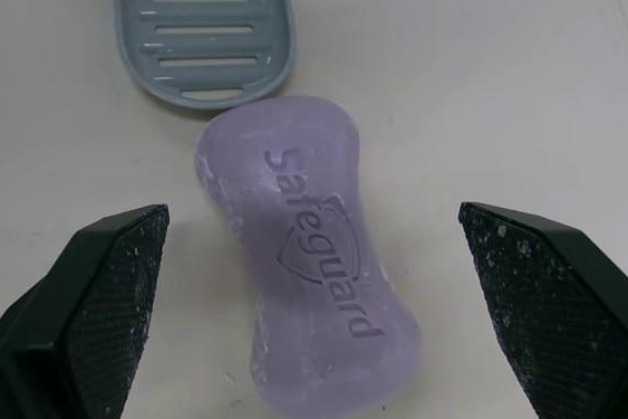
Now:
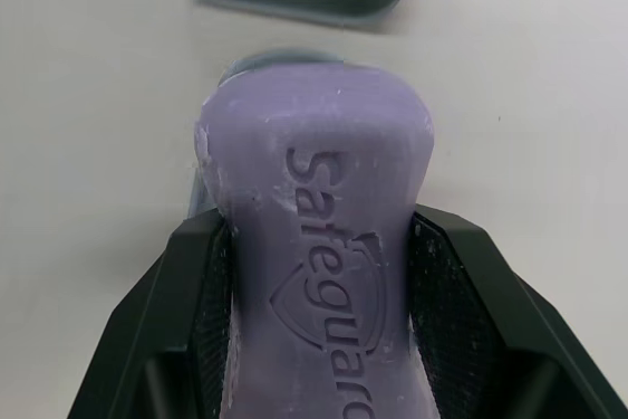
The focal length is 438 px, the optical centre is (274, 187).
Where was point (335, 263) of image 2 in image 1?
moved
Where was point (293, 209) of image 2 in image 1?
moved
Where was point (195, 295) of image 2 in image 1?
on the gripper
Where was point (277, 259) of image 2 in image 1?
moved
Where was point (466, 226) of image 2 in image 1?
on the gripper
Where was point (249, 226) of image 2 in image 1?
moved
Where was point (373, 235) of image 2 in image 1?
moved
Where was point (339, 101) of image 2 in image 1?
moved
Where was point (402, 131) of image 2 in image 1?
moved
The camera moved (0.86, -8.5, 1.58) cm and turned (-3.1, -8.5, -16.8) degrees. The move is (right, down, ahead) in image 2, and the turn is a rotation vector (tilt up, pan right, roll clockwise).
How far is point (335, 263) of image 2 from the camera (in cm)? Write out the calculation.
In image 1: it moved, so can't triangulate
Depth by eye ≈ 8.0 cm
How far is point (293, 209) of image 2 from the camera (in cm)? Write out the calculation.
In image 1: it moved, so can't triangulate
Depth by eye ≈ 7.8 cm
